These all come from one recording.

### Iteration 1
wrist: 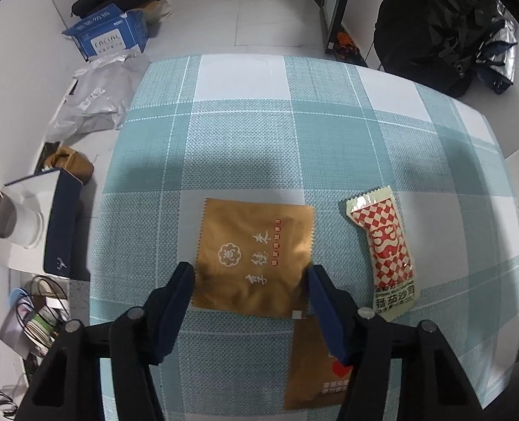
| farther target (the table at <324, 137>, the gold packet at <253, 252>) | table |

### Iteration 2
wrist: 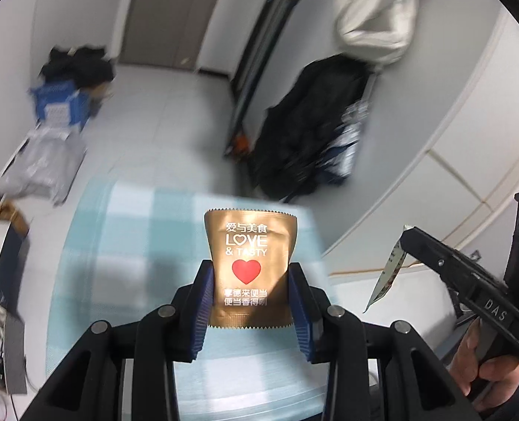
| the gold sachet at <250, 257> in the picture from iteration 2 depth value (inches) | 5 |
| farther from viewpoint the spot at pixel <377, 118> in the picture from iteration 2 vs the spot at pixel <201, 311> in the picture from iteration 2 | spot at pixel <377, 118> in the picture from iteration 2 |
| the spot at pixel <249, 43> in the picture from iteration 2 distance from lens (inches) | 66 |
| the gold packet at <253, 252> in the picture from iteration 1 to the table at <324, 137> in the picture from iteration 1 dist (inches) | 4 |
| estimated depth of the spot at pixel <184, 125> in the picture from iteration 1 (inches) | 6 |
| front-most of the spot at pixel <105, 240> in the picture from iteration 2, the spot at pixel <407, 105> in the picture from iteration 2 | spot at pixel <105, 240> in the picture from iteration 2 |
